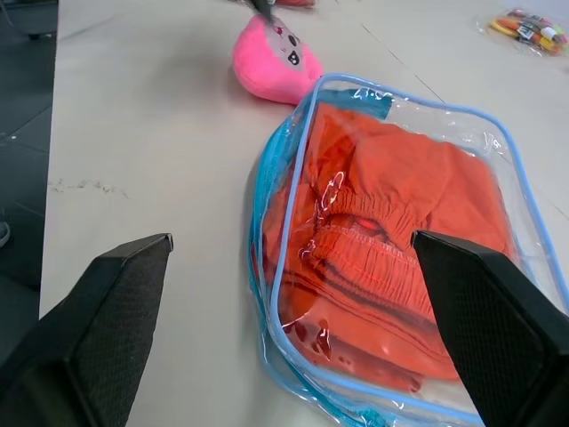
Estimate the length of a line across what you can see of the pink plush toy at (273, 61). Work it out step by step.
Actual size ~ 6.6 cm
Endpoints: (247, 89), (297, 37)
Size in the image = sqrt((297 - 247)**2 + (89 - 37)**2) = 72 px
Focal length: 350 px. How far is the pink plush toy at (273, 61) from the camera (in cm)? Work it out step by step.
Depth = focal length * actual size / size in the image = 350 * 6.6 / 72 = 32.1 cm
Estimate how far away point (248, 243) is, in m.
0.223
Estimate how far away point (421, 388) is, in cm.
18.0
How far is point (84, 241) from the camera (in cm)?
20.9
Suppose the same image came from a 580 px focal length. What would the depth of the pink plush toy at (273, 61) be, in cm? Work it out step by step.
Depth = focal length * actual size / size in the image = 580 * 6.6 / 72 = 53.2 cm
